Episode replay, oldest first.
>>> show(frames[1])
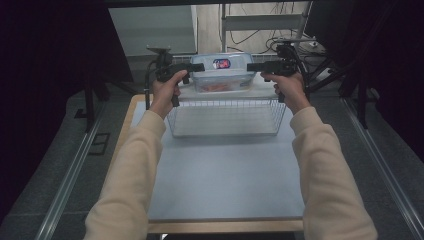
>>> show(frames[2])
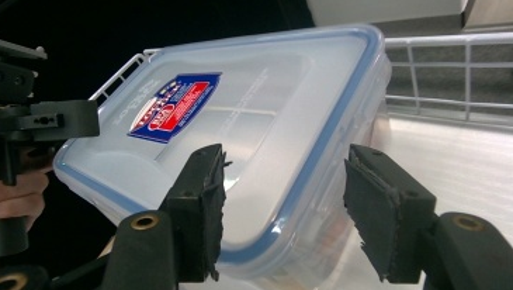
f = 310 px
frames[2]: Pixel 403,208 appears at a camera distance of 6.7 centimeters.
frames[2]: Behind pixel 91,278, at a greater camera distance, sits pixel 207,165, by 2.5 centimeters.
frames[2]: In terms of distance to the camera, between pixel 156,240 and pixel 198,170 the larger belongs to pixel 198,170.
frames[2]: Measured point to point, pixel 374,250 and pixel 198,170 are 5.1 centimeters apart.
